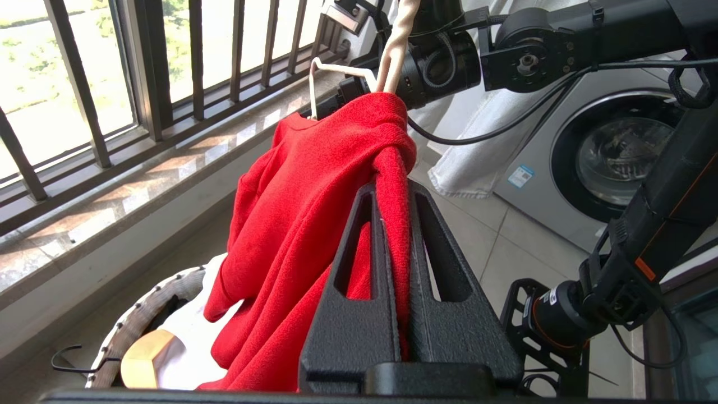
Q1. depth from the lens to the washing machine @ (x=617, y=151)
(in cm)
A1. ~143.7 centimeters.

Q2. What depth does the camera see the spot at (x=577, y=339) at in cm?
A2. ~55.4 centimeters.

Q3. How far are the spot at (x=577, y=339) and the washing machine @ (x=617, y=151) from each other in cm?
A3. ~120.0 centimeters.

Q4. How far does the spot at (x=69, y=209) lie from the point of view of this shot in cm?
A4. ~75.6 centimeters.

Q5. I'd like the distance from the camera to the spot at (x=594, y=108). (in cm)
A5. ~123.6 centimeters.

